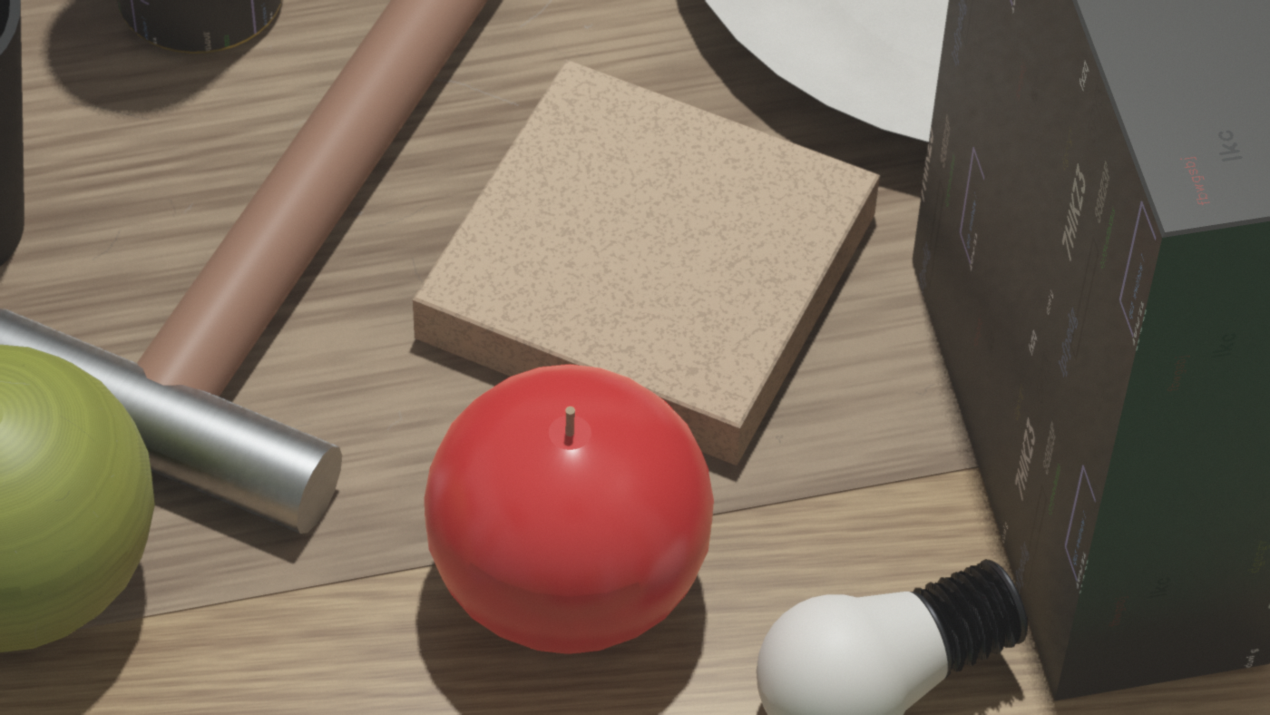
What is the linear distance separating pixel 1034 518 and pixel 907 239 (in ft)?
0.444

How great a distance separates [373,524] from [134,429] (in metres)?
0.082

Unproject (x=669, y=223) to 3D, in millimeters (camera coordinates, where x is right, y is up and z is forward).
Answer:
(10, 40, 1041)

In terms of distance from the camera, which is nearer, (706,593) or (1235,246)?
(1235,246)

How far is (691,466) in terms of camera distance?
3.095ft

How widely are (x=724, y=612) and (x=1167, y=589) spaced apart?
0.423 feet

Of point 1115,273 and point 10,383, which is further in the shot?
point 10,383

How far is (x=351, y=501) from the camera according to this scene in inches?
39.55

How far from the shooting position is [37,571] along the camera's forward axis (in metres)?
0.922

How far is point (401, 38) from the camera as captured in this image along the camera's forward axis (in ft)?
3.529

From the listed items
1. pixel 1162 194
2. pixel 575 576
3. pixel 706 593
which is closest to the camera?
pixel 1162 194

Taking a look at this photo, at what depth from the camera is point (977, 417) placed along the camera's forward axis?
1008 mm

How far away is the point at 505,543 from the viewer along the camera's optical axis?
0.925m

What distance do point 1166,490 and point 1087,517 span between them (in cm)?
2.4

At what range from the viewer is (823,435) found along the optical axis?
1.022m

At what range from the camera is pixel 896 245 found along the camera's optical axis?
41.91 inches

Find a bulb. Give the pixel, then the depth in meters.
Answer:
(886, 644), 0.935 meters

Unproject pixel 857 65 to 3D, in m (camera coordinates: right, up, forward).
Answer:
(0.069, 0.091, 1.092)
